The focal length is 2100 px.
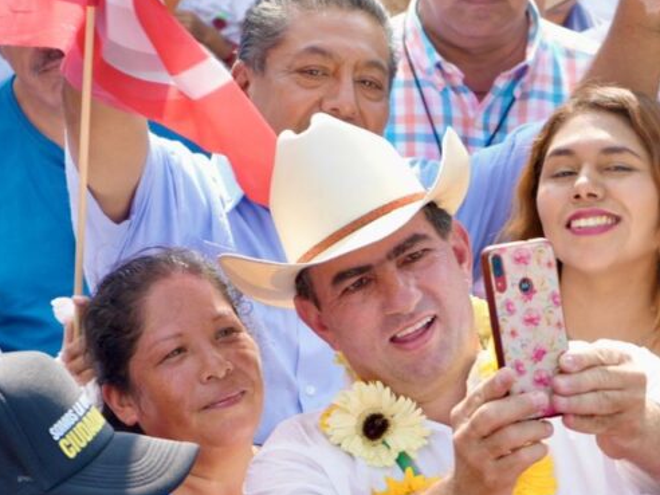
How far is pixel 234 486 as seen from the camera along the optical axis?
14.8ft

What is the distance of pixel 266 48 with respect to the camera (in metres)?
5.63

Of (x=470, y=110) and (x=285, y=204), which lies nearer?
(x=285, y=204)

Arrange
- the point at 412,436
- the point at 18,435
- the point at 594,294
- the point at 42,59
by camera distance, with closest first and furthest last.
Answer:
the point at 18,435 → the point at 412,436 → the point at 594,294 → the point at 42,59

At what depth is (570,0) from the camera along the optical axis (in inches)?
300

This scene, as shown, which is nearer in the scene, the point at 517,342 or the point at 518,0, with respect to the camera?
the point at 517,342

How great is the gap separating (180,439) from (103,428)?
3.46 ft

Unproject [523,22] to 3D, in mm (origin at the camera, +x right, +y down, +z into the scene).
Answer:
(595, -692, 6447)

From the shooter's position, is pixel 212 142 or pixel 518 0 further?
pixel 518 0

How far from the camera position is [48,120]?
580 centimetres

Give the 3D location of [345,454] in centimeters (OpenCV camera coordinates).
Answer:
(3, 39, 396)

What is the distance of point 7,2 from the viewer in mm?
4940

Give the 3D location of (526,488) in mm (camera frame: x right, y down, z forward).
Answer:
(364, 448, 3897)

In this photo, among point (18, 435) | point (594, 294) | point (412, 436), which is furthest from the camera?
point (594, 294)

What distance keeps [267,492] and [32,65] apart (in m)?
2.26

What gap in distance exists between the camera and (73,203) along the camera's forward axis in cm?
526

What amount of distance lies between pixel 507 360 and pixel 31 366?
2.55ft

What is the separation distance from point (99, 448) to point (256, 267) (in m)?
0.91

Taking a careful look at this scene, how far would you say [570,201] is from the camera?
464 cm

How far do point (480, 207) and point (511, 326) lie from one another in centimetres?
203

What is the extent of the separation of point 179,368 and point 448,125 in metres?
2.05

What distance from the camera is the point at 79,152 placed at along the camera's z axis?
16.0 feet

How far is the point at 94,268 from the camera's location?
17.4 feet
